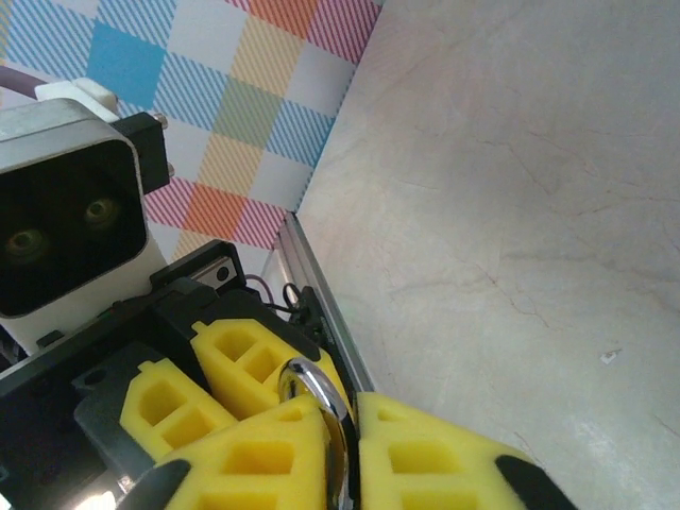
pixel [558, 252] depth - 25 cm
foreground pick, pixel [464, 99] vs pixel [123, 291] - Pixel [123, 291]
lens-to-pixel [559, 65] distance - 28 cm
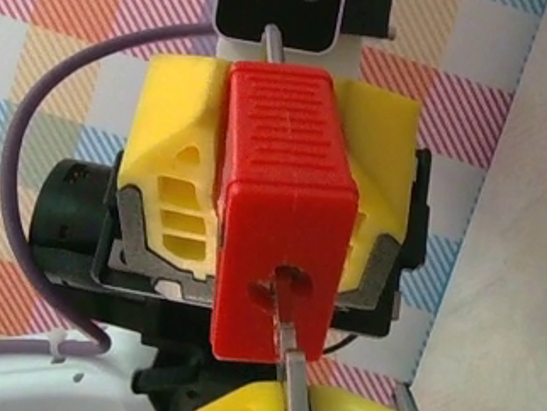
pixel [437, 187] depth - 74 cm
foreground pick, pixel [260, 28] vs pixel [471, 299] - Pixel [260, 28]
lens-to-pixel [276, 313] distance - 11 cm
